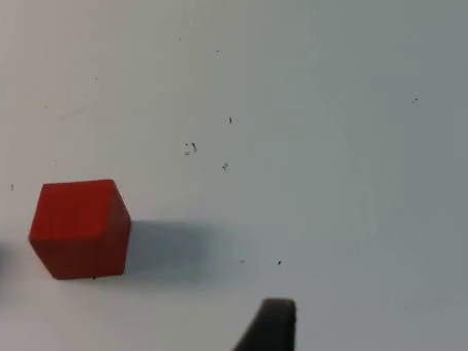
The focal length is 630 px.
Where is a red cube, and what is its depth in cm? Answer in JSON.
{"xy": [81, 228], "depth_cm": 42.1}
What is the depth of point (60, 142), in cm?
54.3
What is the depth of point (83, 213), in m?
0.43
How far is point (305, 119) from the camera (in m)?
0.55
